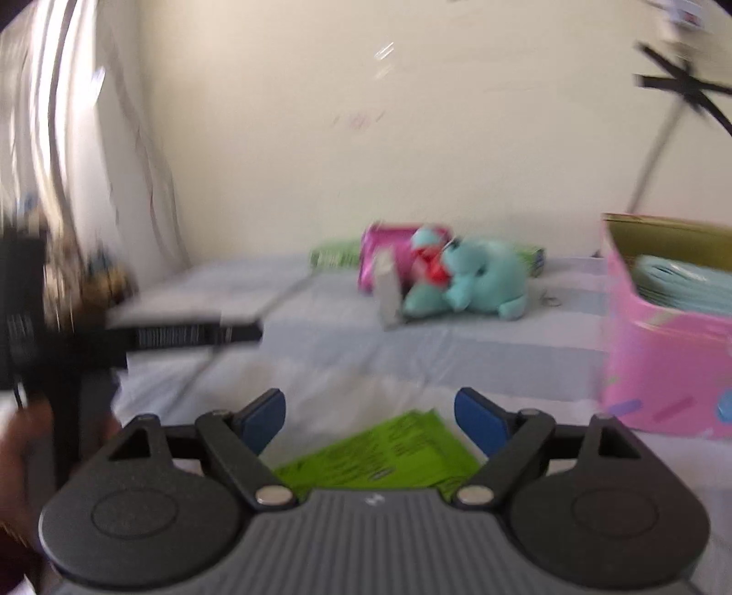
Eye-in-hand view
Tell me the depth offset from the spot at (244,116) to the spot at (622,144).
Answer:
Around -8 inches
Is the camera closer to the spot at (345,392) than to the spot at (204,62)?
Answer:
Yes
